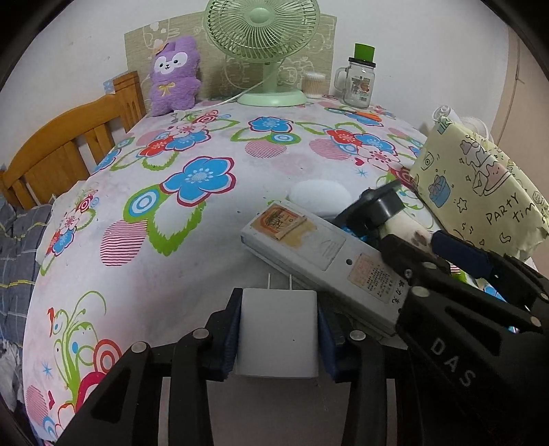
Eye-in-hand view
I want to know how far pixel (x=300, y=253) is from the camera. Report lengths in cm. 12.7 centimeters
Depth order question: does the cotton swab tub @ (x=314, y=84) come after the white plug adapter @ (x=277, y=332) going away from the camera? yes
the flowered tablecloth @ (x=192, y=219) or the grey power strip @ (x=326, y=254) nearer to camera the grey power strip
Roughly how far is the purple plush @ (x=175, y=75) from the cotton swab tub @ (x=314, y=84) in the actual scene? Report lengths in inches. 13.9 inches
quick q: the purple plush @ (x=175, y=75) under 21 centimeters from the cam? no
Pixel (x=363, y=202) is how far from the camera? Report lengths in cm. 13.0 centimeters
